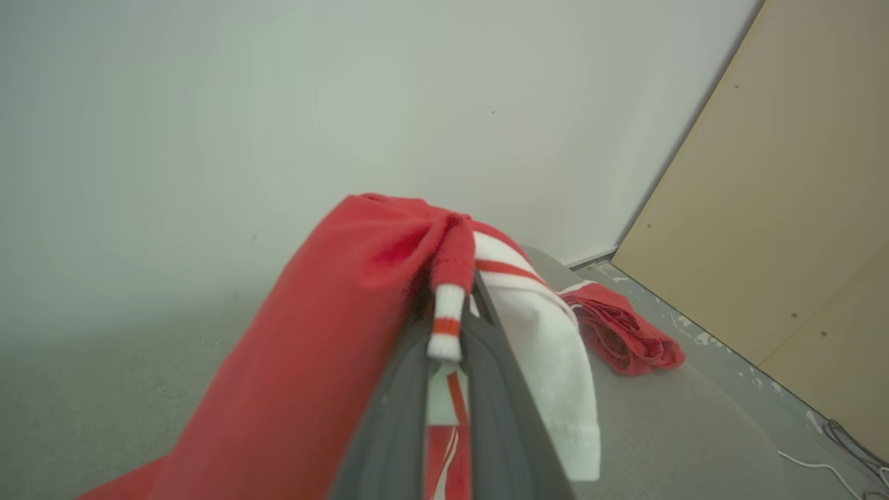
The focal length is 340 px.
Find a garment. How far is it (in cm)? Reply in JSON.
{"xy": [621, 337], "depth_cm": 40.8}
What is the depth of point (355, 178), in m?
0.501
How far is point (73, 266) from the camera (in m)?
0.350
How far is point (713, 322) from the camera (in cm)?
113.0
